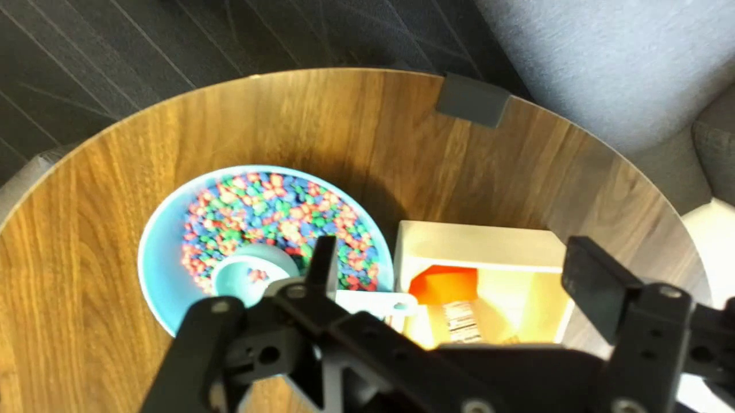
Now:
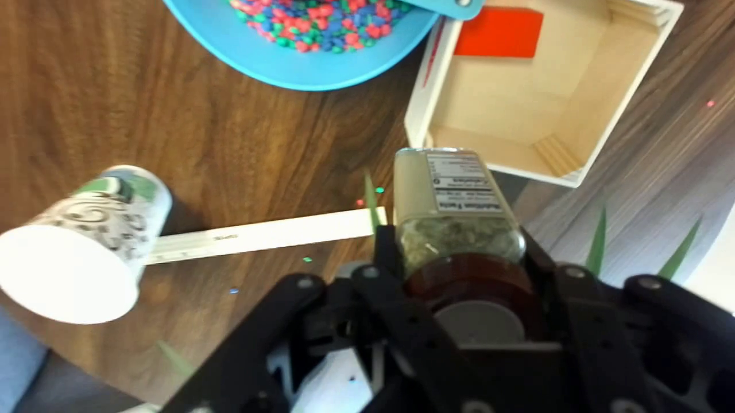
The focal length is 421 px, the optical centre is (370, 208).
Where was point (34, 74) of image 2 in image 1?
[87, 364]
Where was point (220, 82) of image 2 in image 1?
hidden
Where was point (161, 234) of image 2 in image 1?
out of view
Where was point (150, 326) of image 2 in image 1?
out of view
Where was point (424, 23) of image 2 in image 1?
hidden
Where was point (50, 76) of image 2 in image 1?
[99, 363]
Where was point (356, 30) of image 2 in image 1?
hidden
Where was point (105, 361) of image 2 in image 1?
out of view
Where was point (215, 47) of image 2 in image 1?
hidden
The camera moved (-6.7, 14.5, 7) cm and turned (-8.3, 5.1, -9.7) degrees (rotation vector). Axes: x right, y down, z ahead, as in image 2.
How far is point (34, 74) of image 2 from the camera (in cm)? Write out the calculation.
In image 1: (87, 364)
Lens distortion: small
Without the rotation = (87, 364) rotated by (8.3, -5.1, 9.7) degrees = (22, 252)
Shift in y = 252 - 74 = 178 px
Pixels from centre = 252 - 208 = 44 px
Depth = (focal length × move down - pixels from centre × move ahead) / shift = (421 × 14.5 - 44 × 7) / 178 = (6104.5 - 308) / 178 = 5796.5 / 178 = 32.6 cm
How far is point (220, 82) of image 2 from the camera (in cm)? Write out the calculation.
In image 1: hidden, so can't triangulate
Depth by eye ≈ 33.0 cm
